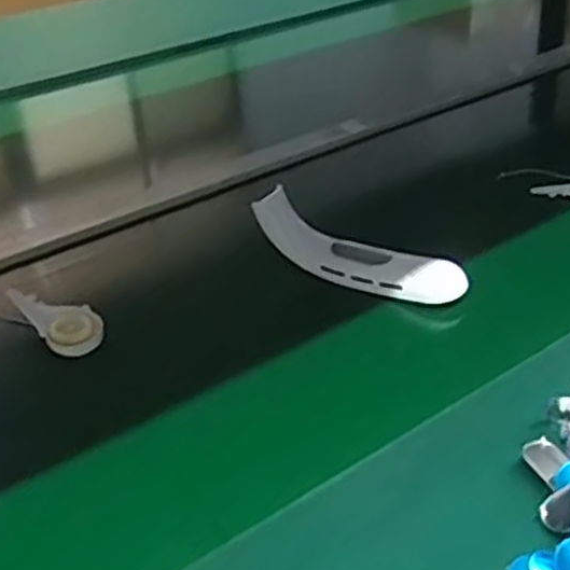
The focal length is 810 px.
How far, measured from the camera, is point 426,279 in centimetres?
67.7

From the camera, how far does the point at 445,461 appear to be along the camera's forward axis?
516 mm

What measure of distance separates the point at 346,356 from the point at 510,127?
1.246 metres

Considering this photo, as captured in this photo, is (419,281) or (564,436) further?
(419,281)

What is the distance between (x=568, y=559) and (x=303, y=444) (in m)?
0.270

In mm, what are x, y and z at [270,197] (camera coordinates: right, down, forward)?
(-13, -79, 731)

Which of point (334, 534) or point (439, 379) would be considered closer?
point (334, 534)

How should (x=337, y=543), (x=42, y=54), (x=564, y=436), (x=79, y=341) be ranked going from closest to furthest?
(x=337, y=543), (x=564, y=436), (x=79, y=341), (x=42, y=54)

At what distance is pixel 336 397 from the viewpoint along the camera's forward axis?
681 mm

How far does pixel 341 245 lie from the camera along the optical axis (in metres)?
0.724

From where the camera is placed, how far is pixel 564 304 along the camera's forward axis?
743 mm

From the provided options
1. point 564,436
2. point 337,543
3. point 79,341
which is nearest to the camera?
point 337,543

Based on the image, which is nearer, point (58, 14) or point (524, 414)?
point (524, 414)

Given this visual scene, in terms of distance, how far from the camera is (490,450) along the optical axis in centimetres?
52.8

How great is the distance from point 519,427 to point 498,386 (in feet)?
0.101

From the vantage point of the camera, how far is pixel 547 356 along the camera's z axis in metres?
0.577

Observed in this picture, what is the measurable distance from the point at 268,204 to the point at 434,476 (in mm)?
312

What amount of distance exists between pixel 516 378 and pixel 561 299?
0.212 metres

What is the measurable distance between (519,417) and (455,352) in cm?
13.0

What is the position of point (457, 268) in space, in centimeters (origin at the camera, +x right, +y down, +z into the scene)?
(14.7, -1.4, 67.8)

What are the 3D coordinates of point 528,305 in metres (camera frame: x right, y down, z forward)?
(0.220, 0.019, 0.721)

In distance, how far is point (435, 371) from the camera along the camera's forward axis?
2.229ft

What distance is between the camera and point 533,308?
28.61 inches
